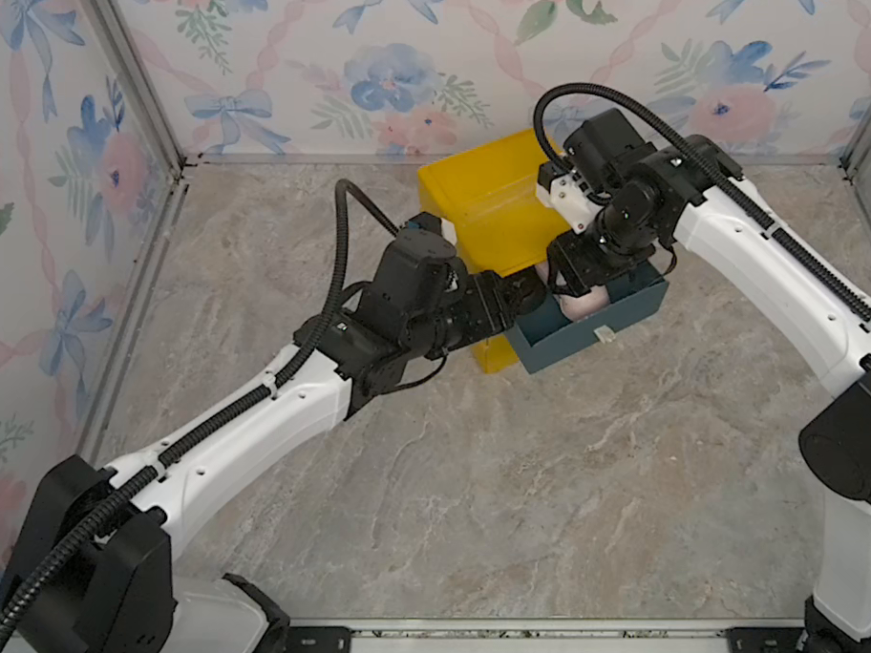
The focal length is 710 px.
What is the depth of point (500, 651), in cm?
77.5
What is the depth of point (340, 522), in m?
0.860
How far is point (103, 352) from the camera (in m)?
1.055
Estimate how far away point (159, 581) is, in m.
0.425
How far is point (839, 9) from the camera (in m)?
1.054
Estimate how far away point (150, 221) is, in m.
1.215
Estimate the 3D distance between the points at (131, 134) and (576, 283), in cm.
79.8
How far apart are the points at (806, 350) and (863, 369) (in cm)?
4.8
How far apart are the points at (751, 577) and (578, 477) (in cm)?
22.1
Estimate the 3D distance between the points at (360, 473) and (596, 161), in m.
0.499
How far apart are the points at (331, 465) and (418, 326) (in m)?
0.338
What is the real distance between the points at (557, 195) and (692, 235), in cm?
22.4
